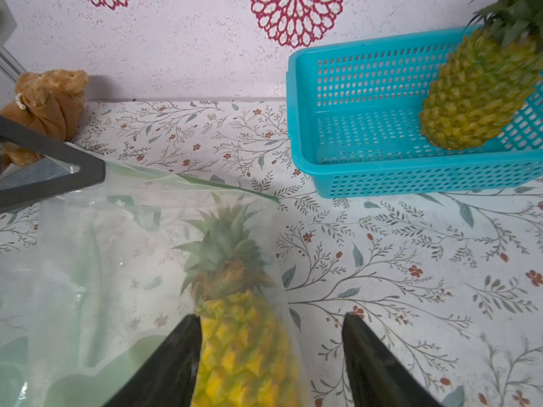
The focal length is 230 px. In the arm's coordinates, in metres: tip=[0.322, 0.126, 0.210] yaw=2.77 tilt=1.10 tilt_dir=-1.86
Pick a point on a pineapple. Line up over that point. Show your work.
Pineapple: at (488, 77)
Spot straight below the gripper: (300, 359)
Offset right in the picture ≈ 0.252 m
Offset up in the picture ≈ 0.262 m
Picture right, in the arm's axes = (cos(yaw), sin(yaw)) = (cos(2.77), sin(2.77)) = (-0.932, 0.363)
Picture up, in the arm's axes = (-sin(yaw), cos(yaw)) = (-0.363, -0.932)
Move = offset right × picture right + offset up × picture up = 0.252 × (-0.932, 0.363) + 0.262 × (-0.363, -0.932) = (-0.330, -0.153) m
Target = tip + move = (0.322, 0.126) + (-0.330, -0.153) = (-0.008, -0.027) m
Distance to move = √((-0.330)² + (-0.153)²) = 0.364 m
Lined up to begin with (within 0.02 m)? 0.364 ≥ 0.02, so no
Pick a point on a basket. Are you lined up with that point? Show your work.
Basket: at (357, 86)
Spot straight below the gripper: (300, 359)
Offset right in the picture ≈ 0.135 m
Offset up in the picture ≈ 0.397 m
Picture right, in the arm's axes = (cos(yaw), sin(yaw)) = (cos(2.77), sin(2.77)) = (-0.932, 0.363)
Picture up, in the arm's axes = (-sin(yaw), cos(yaw)) = (-0.363, -0.932)
Move = offset right × picture right + offset up × picture up = 0.135 × (-0.932, 0.363) + 0.397 × (-0.363, -0.932) = (-0.270, -0.321) m
Target = tip + move = (0.322, 0.126) + (-0.270, -0.321) = (0.052, -0.195) m
Distance to move = √((-0.270)² + (-0.321)²) = 0.419 m
Lined up (within 0.02 m)? 0.419 ≥ 0.02, so no
